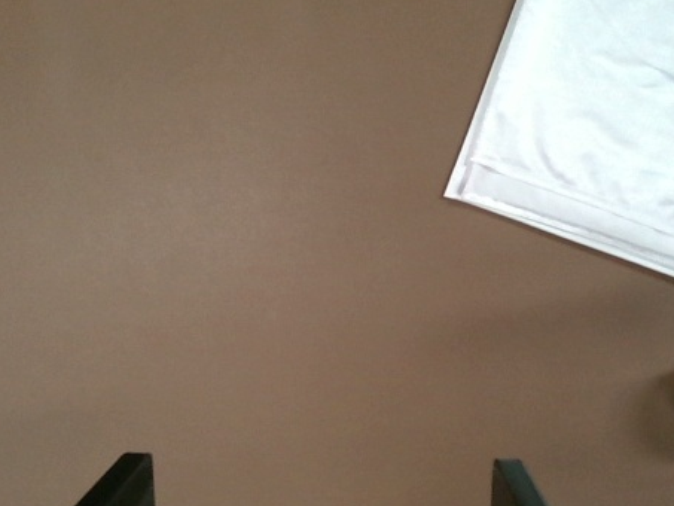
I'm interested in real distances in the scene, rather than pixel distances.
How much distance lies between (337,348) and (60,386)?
303mm

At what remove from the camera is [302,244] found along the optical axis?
1.978 feet

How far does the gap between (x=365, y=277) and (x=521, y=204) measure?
0.175m

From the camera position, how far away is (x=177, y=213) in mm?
611

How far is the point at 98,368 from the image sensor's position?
625 mm

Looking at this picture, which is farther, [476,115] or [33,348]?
[33,348]

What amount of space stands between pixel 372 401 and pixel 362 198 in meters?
0.213

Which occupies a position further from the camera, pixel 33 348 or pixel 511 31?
pixel 33 348

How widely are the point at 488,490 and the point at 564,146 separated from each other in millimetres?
368

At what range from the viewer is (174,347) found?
2.026 feet

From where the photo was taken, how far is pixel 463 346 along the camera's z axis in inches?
23.46

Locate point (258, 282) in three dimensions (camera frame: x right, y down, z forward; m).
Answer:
(-0.082, 0.031, 0.608)

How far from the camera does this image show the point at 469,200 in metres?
0.579

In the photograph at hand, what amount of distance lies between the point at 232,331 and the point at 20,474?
0.946ft

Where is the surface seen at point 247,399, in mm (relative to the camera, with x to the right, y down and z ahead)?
(-95, 156, 615)

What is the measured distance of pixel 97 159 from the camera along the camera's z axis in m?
0.614

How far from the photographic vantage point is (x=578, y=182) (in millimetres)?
575

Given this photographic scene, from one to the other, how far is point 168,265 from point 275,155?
0.162 m

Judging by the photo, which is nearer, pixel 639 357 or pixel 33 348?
pixel 639 357

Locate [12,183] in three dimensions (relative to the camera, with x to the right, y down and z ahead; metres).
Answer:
(-0.342, -0.073, 0.621)

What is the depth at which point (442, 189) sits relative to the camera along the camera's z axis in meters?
0.590
